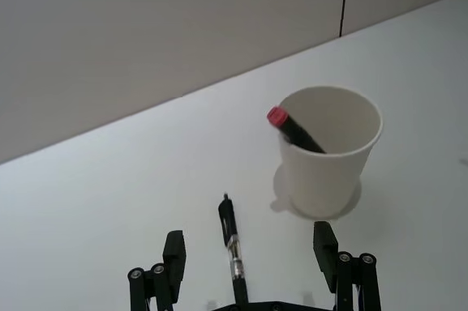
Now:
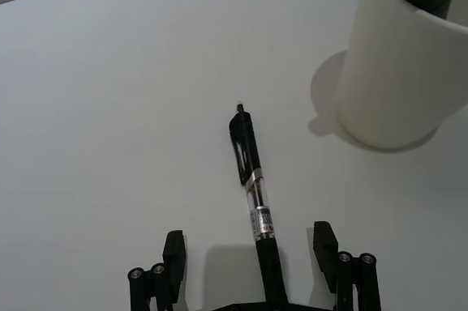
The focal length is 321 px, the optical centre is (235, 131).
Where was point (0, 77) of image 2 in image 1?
[75, 184]
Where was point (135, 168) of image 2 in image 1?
[158, 239]
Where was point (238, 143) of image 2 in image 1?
[223, 219]
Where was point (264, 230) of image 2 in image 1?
[237, 273]
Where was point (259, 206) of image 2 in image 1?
[234, 258]
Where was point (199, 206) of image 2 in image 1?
[198, 261]
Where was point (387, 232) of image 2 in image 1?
[319, 273]
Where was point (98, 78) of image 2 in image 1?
[136, 182]
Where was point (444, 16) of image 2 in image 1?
[307, 143]
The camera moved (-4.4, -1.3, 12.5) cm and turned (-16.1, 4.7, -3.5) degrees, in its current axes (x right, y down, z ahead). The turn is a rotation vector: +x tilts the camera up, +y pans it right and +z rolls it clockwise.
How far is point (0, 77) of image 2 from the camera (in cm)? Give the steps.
Same point in image 1: (75, 184)
Lens distortion: small
Corrected for the turn = (75, 184) rotated by (16.1, -4.7, 3.5) degrees = (41, 82)
Disparity in x = 41 − 0 = 41 px
Pixels from centre = 41 − 235 = -194 px
Depth = (focal length × move right − pixels from centre × move ahead) / disparity = (321 × (-4.4) − (-194) × 12.5) / 41 = (-1412.4 − (-2425)) / 41 = 1012.6 / 41 = 24.7 cm
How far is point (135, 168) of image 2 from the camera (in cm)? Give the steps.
Same point in image 1: (158, 239)
Lens distortion: small
Corrected for the turn = (158, 239) rotated by (16.1, -4.7, 3.5) degrees = (130, 141)
Disparity in y = 141 − 168 = -27 px
Pixels from centre = 141 − 131 = 10 px
Depth = (focal length × move down − pixels from centre × move ahead) / disparity = (321 × (-1.3) − 10 × 12.5) / (-27) = (-417.3 − 125) / (-27) = -542.3 / (-27) = 20.1 cm
